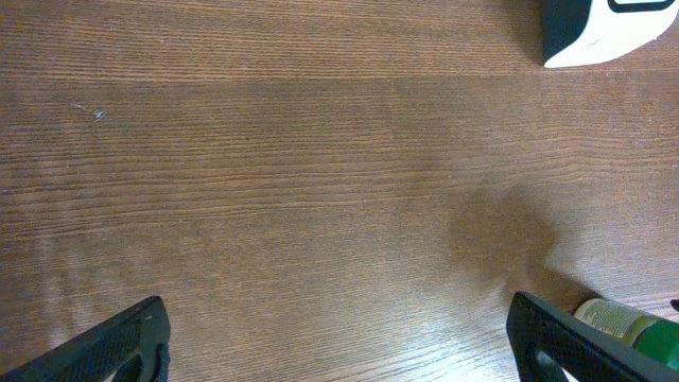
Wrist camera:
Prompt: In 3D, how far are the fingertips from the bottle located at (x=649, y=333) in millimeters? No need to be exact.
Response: 320

